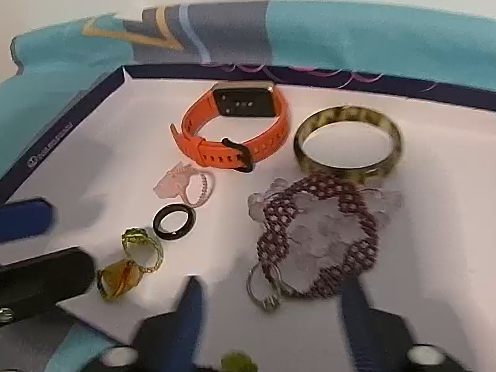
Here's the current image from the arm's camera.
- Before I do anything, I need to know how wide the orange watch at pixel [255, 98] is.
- 2.7 inches
